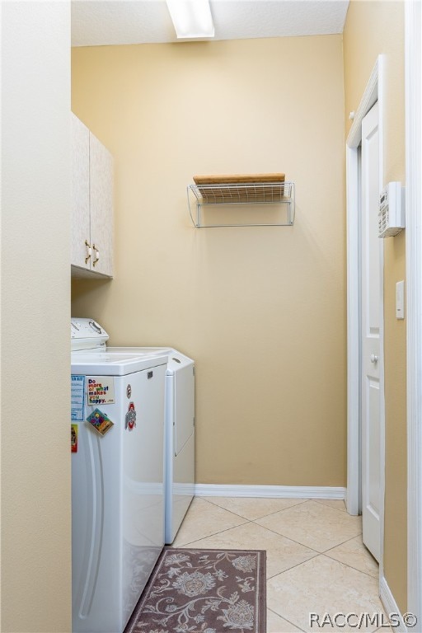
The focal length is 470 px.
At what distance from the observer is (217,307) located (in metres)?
2.97

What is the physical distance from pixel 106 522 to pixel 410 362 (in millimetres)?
1102

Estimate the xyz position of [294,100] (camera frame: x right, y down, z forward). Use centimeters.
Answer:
(52, -135, 294)

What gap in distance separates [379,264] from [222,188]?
1.15 m

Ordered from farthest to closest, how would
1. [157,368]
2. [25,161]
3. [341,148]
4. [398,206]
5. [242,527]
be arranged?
[341,148], [242,527], [157,368], [398,206], [25,161]

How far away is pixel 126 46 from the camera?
3.02m

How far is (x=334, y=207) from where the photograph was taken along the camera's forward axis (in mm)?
2904

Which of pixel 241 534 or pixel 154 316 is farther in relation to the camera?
pixel 154 316

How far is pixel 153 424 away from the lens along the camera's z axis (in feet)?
6.50

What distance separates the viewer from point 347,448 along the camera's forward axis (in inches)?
109

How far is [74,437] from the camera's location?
1.59m

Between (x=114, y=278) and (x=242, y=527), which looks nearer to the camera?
(x=242, y=527)

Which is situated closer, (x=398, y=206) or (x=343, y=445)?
(x=398, y=206)

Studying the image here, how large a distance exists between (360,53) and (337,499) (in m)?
2.47

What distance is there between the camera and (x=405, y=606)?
1.47 meters

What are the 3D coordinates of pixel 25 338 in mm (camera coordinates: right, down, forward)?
(-394, 47, 1003)

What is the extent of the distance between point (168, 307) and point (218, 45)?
1685 mm

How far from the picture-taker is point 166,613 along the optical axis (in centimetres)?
170

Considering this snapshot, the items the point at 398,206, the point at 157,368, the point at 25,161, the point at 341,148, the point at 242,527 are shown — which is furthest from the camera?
the point at 341,148

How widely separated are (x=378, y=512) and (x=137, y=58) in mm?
2947

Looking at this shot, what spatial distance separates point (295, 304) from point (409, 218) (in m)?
1.52

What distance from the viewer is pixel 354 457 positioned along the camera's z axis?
2678 mm

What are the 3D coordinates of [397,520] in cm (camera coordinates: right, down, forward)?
(63, 68, 158)
